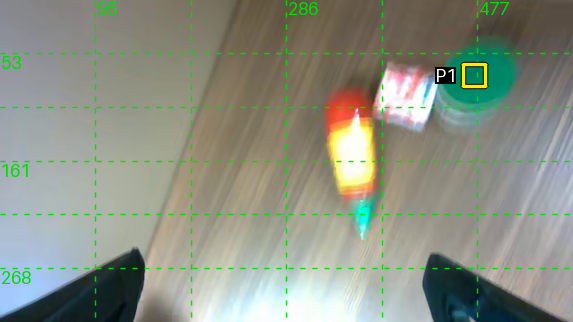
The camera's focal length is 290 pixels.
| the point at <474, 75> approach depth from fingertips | 9 inches |
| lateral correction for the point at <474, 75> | 8 inches right |
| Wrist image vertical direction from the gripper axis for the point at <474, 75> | up |
